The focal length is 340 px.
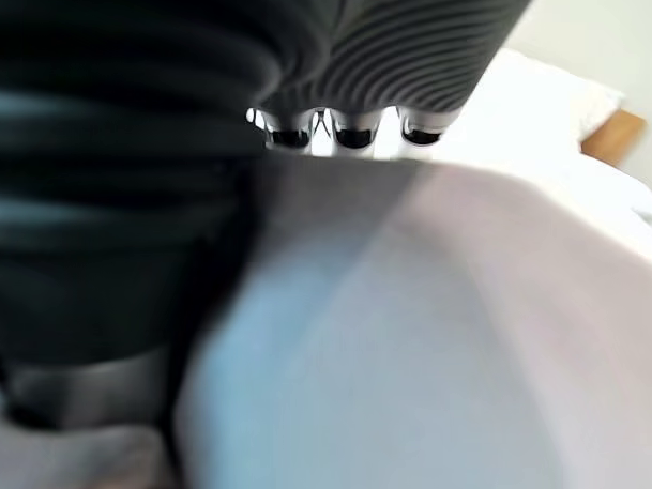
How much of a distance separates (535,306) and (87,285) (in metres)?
0.118

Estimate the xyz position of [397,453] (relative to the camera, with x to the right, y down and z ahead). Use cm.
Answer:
(1.7, 5.0, 8.0)

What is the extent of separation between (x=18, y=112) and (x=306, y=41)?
0.048 meters

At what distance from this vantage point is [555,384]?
92mm

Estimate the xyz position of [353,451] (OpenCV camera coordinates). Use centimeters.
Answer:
(0.7, 4.9, 7.8)

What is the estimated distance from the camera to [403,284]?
3.51 inches

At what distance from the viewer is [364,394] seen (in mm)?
77

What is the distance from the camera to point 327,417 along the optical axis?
0.077m

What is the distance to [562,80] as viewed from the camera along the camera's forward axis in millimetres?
1069

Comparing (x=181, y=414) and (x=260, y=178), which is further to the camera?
(x=260, y=178)

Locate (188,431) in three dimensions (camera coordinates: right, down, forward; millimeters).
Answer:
(-29, 39, 68)

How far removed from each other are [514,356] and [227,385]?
0.072m

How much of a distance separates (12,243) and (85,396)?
3.4cm

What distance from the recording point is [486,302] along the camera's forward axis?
0.093 m

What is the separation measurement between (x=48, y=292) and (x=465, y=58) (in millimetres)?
102

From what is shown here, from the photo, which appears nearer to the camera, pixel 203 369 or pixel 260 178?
pixel 203 369

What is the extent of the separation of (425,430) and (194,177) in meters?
0.080

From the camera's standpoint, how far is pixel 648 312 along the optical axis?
117 millimetres

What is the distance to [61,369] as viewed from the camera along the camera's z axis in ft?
0.212

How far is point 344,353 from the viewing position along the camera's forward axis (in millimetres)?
76
